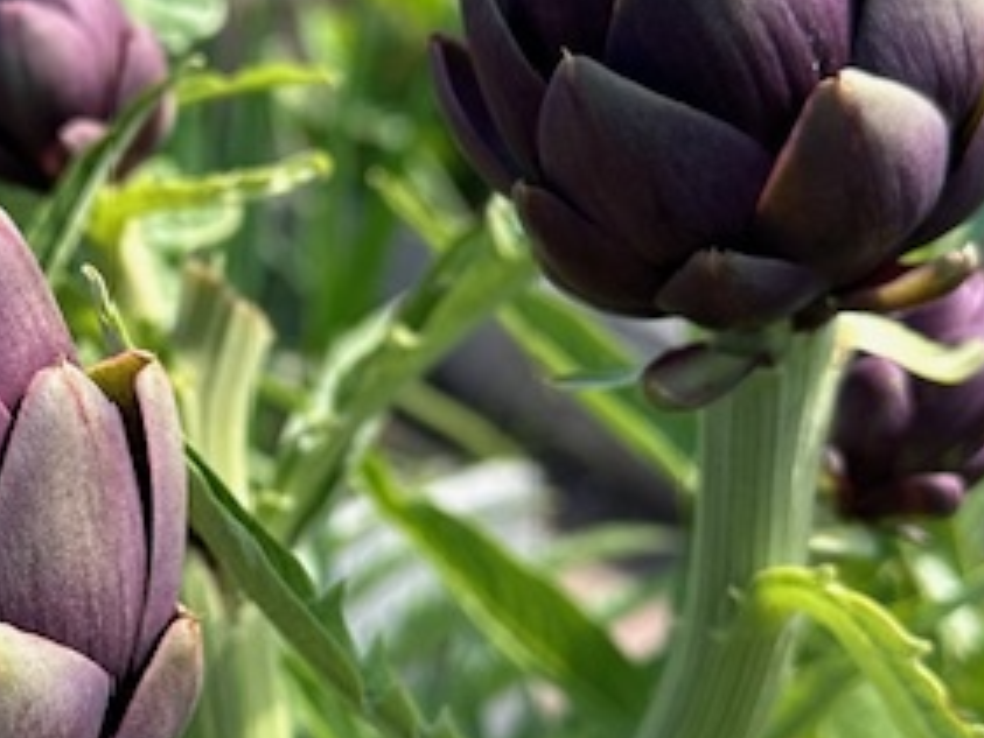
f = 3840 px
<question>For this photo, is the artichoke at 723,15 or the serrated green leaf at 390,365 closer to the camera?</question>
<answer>artichoke</answer>
